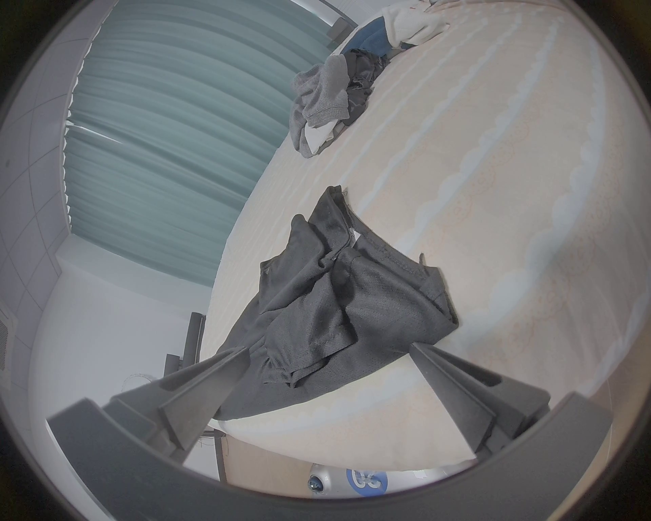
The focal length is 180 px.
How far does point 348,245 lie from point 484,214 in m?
0.12

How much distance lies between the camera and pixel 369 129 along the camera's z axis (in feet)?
0.74

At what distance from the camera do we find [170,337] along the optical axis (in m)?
1.82

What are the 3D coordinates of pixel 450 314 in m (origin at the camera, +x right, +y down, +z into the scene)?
(0.072, 0.031, 0.085)

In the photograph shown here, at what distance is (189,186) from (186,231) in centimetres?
56.5

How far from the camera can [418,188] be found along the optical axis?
13.2 centimetres

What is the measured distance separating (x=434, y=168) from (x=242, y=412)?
434 mm

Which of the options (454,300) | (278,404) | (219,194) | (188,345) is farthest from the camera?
(188,345)

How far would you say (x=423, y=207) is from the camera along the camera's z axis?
12.4 cm

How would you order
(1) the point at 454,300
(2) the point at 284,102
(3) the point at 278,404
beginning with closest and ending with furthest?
(1) the point at 454,300 → (3) the point at 278,404 → (2) the point at 284,102

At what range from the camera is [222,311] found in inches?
24.40

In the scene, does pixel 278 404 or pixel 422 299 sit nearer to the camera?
pixel 422 299

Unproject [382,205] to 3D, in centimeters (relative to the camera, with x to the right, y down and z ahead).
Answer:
(5.6, -5.4, 16.0)

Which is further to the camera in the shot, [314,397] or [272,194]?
[272,194]

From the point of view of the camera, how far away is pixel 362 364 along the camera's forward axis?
11.5 cm

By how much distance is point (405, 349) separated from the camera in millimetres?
97

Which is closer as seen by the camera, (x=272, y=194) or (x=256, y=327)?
(x=256, y=327)

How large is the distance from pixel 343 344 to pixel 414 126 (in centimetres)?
23.4

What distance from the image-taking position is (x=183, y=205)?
146.5 cm

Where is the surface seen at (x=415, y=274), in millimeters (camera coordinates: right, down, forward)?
(62, 9, 112)

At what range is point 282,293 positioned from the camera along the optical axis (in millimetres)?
201

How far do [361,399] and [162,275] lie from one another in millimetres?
2976

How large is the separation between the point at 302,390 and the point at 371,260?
0.457 feet
